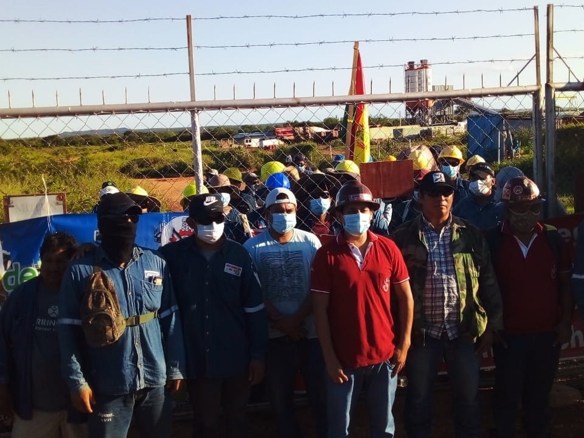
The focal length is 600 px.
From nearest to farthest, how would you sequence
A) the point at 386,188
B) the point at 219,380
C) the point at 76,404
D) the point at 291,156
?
the point at 76,404 → the point at 219,380 → the point at 386,188 → the point at 291,156

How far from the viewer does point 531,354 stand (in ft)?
13.6

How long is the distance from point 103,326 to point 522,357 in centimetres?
279

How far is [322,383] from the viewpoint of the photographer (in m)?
4.01

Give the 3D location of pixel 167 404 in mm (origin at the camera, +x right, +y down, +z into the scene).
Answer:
(-729, 1086, 3494)

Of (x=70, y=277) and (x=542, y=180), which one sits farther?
(x=542, y=180)

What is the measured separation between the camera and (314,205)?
205 inches

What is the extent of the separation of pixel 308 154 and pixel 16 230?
13.3 meters

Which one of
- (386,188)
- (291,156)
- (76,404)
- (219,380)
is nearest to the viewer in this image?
(76,404)

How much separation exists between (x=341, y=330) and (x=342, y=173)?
97.5 inches

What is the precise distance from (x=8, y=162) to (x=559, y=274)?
12.6 meters

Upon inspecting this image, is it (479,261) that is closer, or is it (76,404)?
(76,404)

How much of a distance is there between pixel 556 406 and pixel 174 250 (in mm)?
3537

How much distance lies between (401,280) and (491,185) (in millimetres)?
2092

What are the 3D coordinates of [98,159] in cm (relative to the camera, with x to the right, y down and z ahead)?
(-620, -192, 1912)

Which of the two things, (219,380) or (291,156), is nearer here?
(219,380)

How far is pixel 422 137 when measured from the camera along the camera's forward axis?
8766 millimetres

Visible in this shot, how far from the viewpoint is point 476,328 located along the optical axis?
3859 mm

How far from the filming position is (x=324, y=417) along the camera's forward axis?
4082 mm

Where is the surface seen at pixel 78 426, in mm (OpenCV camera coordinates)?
(-1246, 1214, 3484)

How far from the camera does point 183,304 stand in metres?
3.68

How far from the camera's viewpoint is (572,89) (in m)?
4.98

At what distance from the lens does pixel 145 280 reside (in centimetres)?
337
